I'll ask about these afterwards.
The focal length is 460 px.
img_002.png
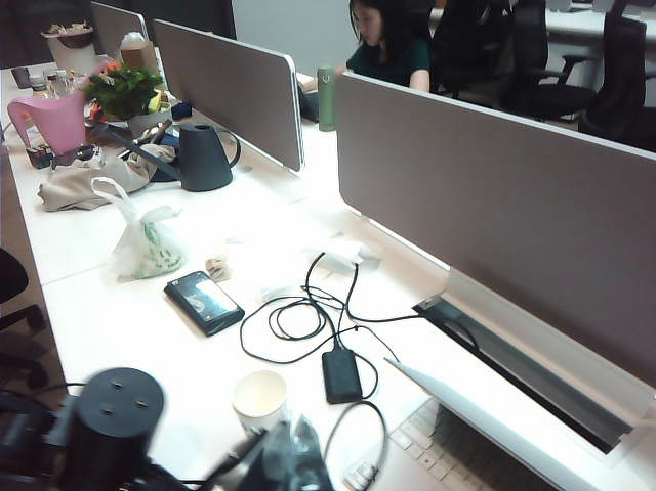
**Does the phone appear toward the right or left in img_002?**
left

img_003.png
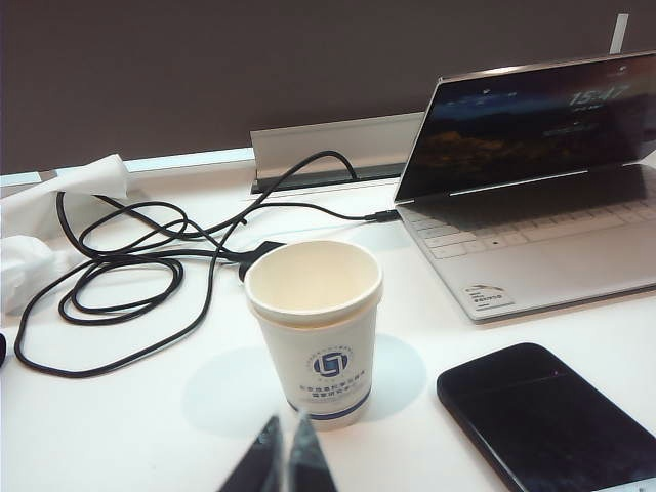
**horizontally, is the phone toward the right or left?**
right

